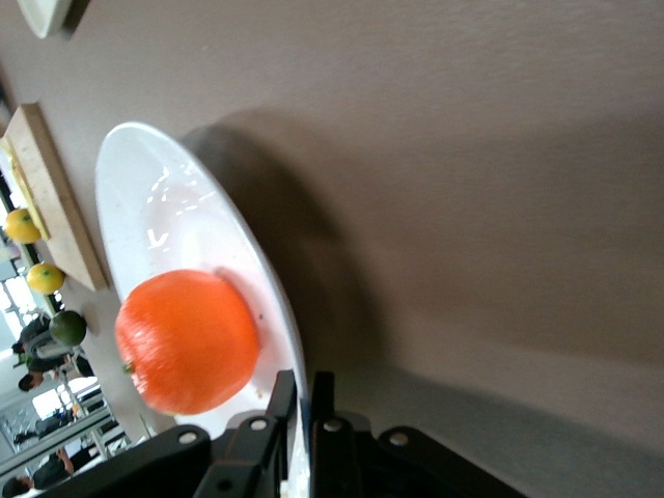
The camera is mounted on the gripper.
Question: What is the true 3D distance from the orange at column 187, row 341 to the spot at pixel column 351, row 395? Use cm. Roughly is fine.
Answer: Approximately 8 centimetres.

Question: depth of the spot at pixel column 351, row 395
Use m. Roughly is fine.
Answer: 0.18 metres.

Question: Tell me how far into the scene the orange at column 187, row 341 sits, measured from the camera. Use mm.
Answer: It's about 175 millimetres away.

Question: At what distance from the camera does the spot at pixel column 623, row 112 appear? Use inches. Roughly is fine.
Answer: Somewhere near 3 inches.

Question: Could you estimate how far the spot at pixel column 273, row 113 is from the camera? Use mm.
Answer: About 151 millimetres.

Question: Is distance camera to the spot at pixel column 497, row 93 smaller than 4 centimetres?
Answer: no

